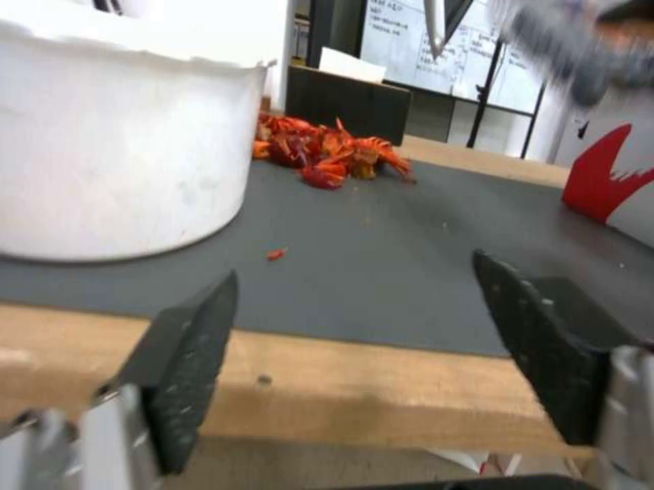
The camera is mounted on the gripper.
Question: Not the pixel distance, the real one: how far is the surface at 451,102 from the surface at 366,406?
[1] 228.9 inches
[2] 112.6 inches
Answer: 2

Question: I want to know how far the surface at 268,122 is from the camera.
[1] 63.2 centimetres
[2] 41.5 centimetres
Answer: 2

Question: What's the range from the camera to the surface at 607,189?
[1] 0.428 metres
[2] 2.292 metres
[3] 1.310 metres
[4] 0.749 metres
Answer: 1

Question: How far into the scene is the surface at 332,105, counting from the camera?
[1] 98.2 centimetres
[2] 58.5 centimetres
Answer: 2

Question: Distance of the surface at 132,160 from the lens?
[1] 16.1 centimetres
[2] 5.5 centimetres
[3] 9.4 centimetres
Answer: 1

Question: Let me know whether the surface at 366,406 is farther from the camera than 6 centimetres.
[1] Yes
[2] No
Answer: 1

